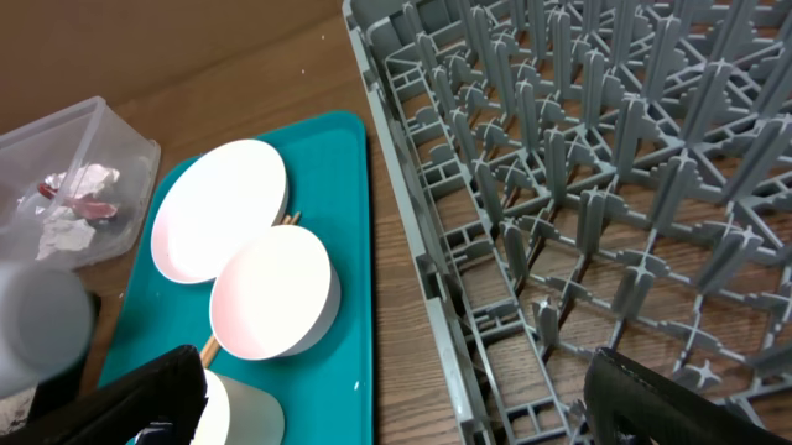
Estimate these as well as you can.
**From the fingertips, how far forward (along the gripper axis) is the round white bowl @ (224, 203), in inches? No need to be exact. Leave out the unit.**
15

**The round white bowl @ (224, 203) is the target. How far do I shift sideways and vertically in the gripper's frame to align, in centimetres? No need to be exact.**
left 20; down 11

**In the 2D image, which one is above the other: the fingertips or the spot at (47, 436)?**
the fingertips

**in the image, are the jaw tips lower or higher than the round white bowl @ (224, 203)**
lower

